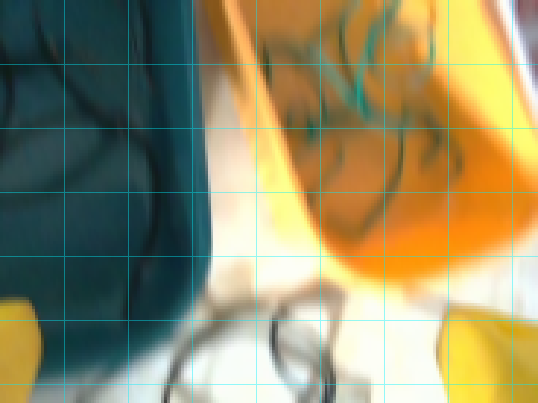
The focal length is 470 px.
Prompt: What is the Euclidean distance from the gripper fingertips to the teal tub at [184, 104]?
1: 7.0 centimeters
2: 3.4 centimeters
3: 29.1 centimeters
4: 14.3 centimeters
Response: 4

